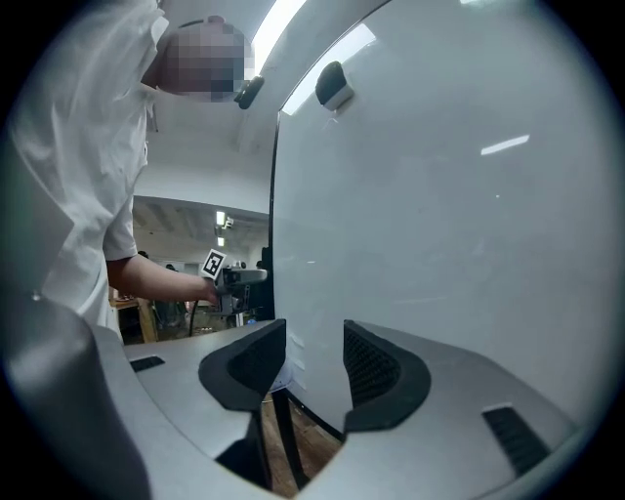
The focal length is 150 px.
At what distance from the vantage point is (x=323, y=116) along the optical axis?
0.211 meters

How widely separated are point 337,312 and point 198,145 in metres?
2.915

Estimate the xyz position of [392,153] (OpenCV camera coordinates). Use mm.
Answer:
(76, -91, 121)

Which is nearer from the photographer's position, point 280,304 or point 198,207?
point 280,304

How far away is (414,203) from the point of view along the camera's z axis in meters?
0.106

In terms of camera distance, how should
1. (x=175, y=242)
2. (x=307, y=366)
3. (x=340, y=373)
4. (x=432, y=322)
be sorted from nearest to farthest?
(x=432, y=322)
(x=340, y=373)
(x=307, y=366)
(x=175, y=242)

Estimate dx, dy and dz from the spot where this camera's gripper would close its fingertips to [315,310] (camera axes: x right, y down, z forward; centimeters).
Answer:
(1.0, 3.0, 8.1)

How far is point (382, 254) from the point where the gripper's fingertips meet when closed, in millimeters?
84

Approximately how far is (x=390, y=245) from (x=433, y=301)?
5.7 centimetres

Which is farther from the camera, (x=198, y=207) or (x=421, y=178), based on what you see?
(x=198, y=207)

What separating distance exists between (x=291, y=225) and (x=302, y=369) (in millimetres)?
244

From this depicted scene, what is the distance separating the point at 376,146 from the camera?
13.4cm

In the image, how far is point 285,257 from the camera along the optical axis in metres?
0.260

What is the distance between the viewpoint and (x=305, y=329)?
0.202m

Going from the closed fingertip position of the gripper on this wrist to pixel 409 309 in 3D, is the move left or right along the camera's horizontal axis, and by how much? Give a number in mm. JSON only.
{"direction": "right", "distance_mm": 84}

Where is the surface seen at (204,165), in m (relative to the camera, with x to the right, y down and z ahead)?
(-1.646, -1.230, 1.767)

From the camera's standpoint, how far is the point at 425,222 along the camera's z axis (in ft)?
0.325

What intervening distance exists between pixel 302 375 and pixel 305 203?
28.0cm

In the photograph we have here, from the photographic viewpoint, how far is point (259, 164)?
89.15 inches

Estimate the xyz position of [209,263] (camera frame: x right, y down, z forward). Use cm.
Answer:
(-24.4, 3.7, 30.4)

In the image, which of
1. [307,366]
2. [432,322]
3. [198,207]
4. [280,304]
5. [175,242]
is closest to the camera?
[432,322]

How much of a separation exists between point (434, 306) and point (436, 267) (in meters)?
0.029

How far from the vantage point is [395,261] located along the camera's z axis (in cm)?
11.6

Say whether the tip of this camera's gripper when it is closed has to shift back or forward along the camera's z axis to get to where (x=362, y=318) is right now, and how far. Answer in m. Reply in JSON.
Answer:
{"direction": "forward", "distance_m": 0.028}

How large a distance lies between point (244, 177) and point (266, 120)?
3.077 feet

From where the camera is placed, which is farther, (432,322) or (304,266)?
(304,266)

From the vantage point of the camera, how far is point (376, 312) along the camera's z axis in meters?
0.124
